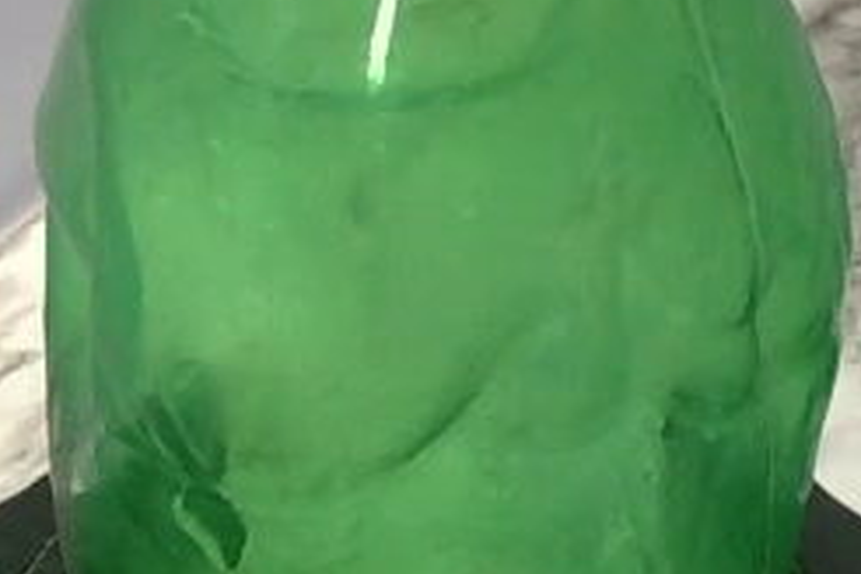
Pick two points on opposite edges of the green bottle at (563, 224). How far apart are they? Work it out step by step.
Physical span: about 5.1 cm
Opposite edges: (47, 224), (848, 224)
Apparent span = 848 - 47 = 801 px
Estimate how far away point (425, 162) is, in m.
0.072
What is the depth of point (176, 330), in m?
0.077
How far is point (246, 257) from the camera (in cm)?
7.4
